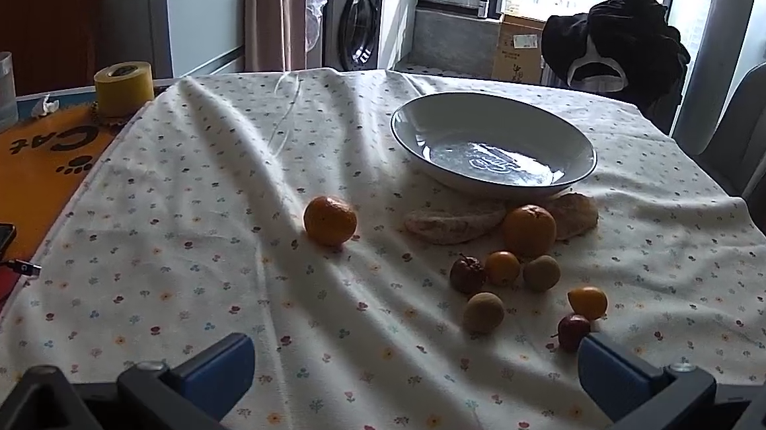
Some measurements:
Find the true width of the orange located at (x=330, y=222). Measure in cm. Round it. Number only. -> 4
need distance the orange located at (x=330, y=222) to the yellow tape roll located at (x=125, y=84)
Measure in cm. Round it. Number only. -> 38
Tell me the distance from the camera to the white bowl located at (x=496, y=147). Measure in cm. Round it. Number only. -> 53
